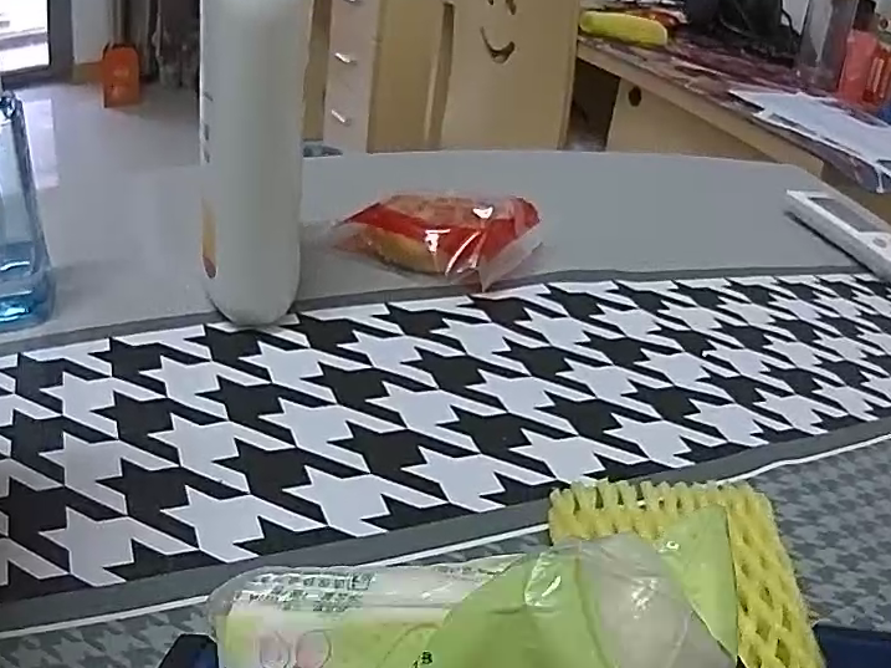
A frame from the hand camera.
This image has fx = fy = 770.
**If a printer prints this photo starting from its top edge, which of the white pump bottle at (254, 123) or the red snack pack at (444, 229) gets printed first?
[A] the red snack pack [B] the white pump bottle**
[B]

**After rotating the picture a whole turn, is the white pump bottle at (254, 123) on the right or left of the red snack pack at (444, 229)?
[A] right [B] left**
[B]

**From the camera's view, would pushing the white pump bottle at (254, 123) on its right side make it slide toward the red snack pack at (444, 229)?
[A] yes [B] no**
[B]

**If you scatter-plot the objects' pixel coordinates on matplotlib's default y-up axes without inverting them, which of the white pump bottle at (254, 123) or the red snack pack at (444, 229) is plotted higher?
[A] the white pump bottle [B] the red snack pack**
[B]

